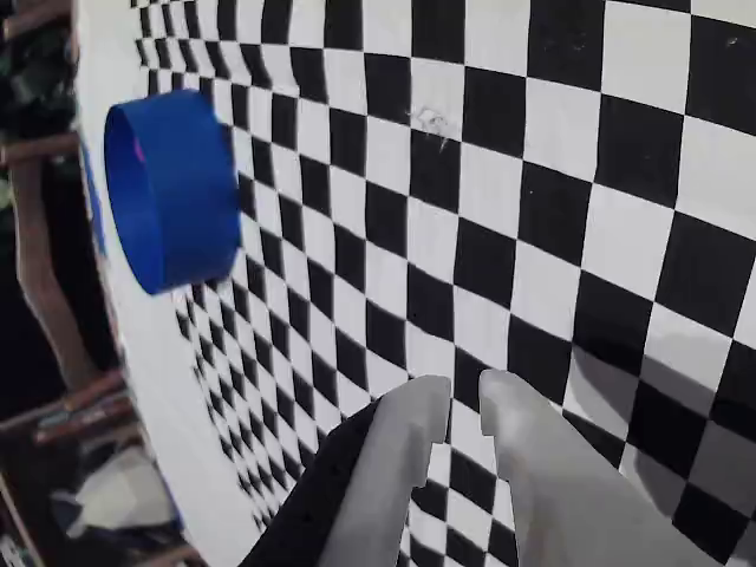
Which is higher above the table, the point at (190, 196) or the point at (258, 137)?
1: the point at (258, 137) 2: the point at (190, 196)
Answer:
2
